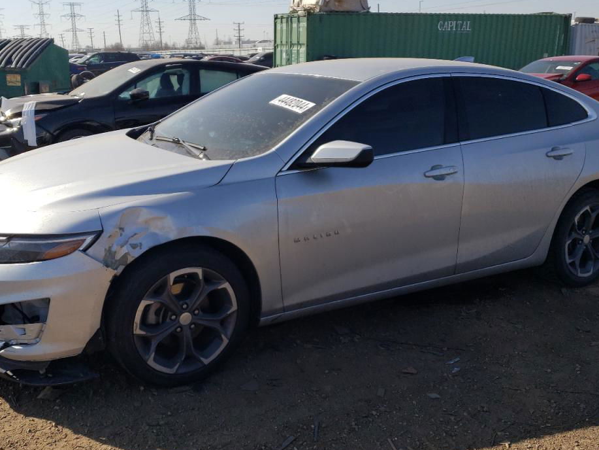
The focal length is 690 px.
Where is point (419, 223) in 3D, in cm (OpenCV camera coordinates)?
(71, -1, 411)

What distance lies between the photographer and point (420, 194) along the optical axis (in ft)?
13.4

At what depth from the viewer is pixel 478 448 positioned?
315 cm

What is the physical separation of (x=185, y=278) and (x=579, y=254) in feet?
9.80

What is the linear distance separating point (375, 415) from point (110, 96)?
20.2 feet

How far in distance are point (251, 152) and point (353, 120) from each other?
0.63 m

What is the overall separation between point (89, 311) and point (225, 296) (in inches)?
27.9

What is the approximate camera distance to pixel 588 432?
3305mm

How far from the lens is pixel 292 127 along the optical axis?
3.91 m

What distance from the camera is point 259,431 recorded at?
10.6ft

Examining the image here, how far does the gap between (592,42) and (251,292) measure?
1222 inches

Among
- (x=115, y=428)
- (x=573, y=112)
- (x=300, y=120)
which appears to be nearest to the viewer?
(x=115, y=428)

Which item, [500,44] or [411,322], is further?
[500,44]

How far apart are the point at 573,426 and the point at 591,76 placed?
40.0 ft

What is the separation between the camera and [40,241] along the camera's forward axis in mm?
3162

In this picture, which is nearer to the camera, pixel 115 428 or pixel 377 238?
pixel 115 428

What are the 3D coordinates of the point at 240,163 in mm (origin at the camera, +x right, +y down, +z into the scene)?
(-318, -326, 3658)

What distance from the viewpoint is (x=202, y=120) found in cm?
445

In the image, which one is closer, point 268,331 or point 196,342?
point 196,342

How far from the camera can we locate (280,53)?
21.6 metres

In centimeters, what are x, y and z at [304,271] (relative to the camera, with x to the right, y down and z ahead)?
(2, 26, 377)

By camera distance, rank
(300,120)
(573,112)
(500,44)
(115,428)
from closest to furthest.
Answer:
(115,428)
(300,120)
(573,112)
(500,44)

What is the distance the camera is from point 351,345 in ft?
13.5
